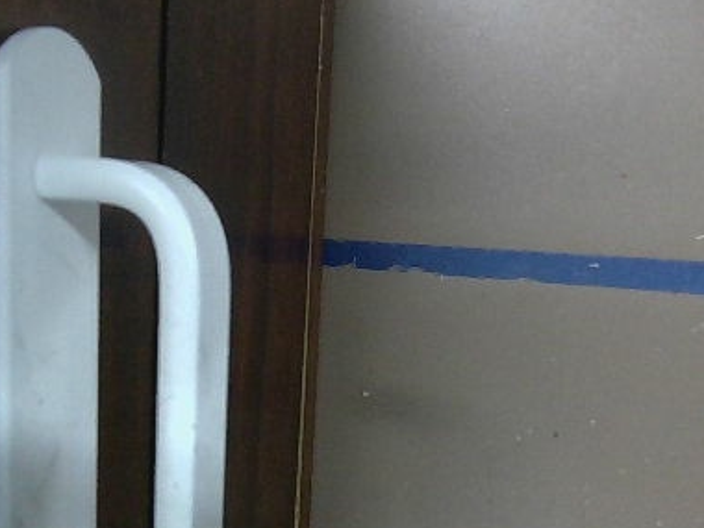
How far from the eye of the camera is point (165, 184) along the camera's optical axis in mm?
136

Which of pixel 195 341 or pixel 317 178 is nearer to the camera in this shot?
pixel 195 341

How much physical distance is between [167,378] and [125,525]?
0.06m

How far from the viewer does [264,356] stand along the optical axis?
0.26m

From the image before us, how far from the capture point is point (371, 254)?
0.972 feet

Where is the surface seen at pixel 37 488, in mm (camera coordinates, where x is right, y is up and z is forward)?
(-55, -39, 145)

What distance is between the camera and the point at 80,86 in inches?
5.92

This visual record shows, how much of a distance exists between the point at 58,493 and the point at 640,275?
0.620 ft

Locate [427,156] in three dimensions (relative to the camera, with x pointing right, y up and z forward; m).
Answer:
(0.024, 0.035, 0.289)

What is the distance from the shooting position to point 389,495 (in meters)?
0.30

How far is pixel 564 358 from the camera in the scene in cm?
27.9

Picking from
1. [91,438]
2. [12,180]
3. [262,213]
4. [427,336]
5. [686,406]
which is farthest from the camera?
[427,336]

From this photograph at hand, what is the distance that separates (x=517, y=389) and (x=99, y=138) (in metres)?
0.17

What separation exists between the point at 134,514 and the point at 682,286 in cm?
17.6

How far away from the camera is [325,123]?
294mm

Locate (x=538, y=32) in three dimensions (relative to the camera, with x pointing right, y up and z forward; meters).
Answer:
(0.057, 0.071, 0.277)

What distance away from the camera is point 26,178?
0.14 metres

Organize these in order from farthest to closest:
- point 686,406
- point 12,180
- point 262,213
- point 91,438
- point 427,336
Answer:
point 427,336 → point 686,406 → point 262,213 → point 91,438 → point 12,180

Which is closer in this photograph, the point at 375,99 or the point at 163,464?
the point at 163,464

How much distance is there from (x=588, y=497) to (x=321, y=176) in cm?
13.6

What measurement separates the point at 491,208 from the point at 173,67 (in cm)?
12.8

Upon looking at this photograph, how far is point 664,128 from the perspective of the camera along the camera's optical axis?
0.878 ft

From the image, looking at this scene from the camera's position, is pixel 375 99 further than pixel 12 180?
Yes
